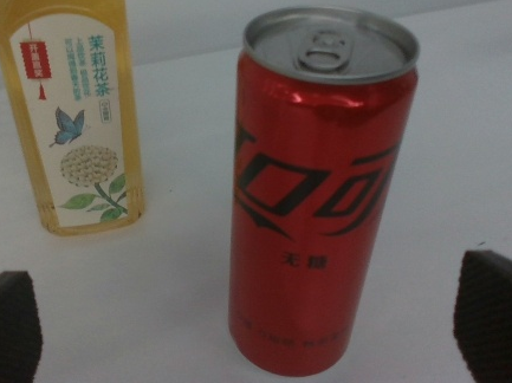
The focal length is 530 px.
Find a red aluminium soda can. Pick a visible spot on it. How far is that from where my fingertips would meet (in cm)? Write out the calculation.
Where the fingertips would meet: at (245, 301), depth ~ 11.9 cm
Red aluminium soda can: at (326, 76), depth ~ 14.7 cm
Ahead = object depth - fingertip depth = 14.7 - 11.9 = 2.8 cm
Right of the fingertips ~ 2.3 cm
Down from the fingertips ~ -5.5 cm
Straight-line distance = sqrt(ahead**2 + right**2 + down**2) = sqrt(2.8**2 + 2.3**2 + (-5.5)**2) = 6.6 cm
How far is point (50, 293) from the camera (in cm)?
27.3
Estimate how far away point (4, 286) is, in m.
0.106
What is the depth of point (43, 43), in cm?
23.0
